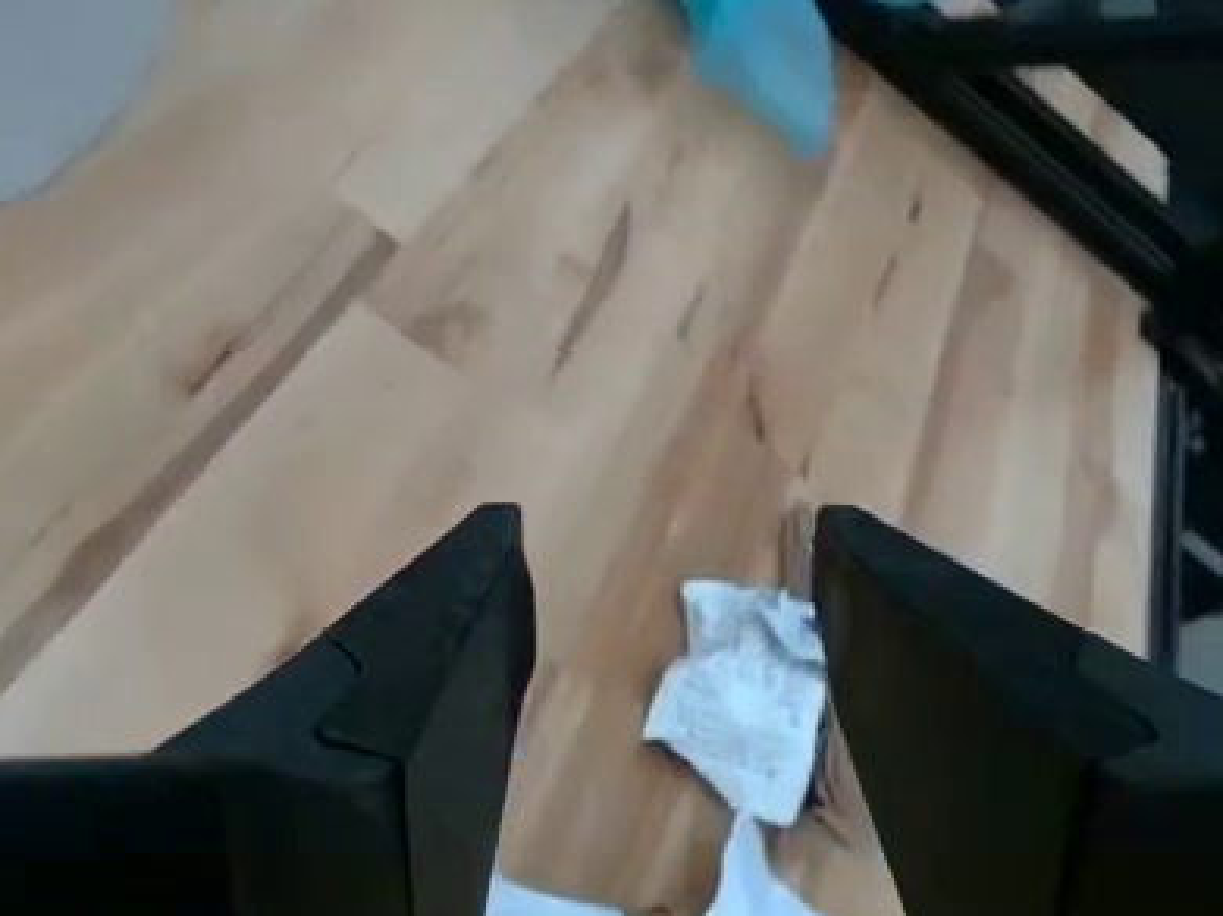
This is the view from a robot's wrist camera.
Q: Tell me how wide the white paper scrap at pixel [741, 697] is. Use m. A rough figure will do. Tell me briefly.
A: To fit around the white paper scrap at pixel [741, 697], the fingers should spread 0.05 m.
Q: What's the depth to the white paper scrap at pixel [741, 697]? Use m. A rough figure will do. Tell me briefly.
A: The range from the camera to the white paper scrap at pixel [741, 697] is 0.32 m.
